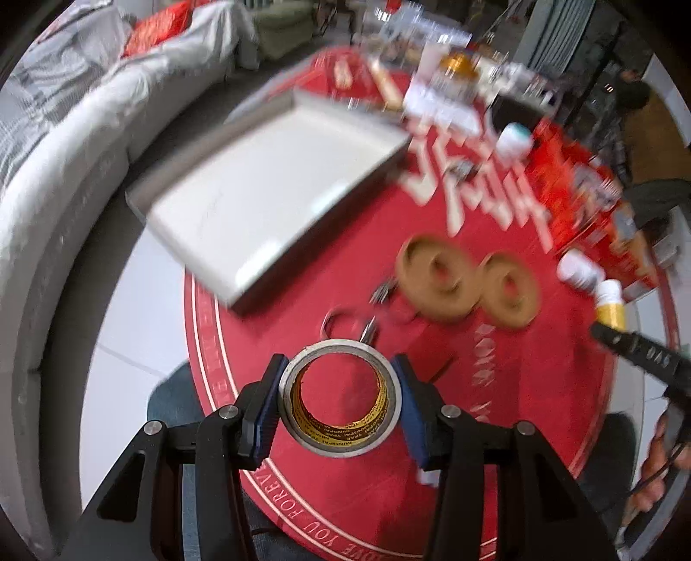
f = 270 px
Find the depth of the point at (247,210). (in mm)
250
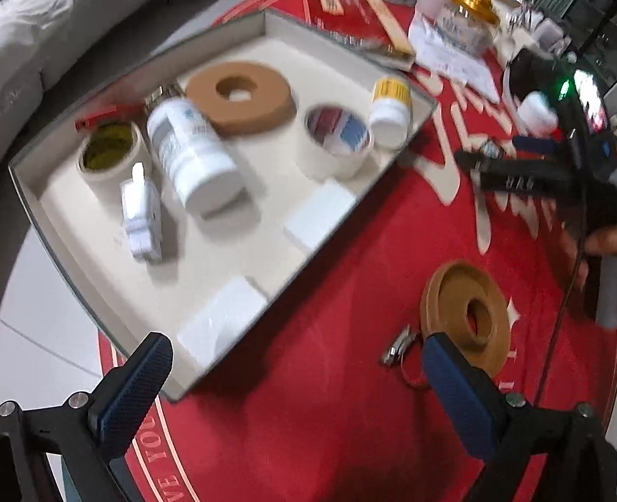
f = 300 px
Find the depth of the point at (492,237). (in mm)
224
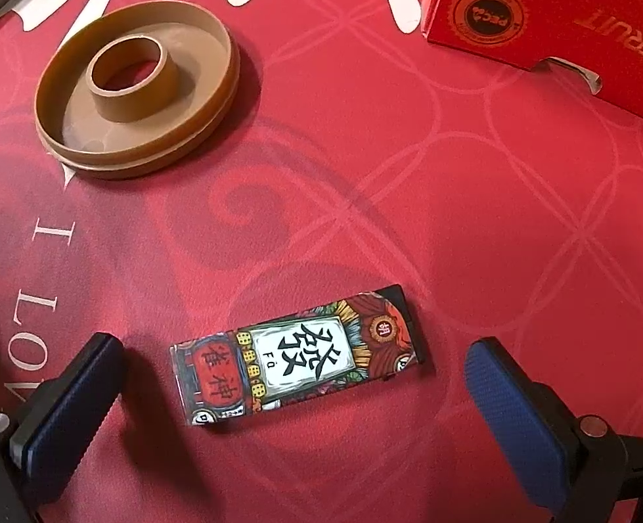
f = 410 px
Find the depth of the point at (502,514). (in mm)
103
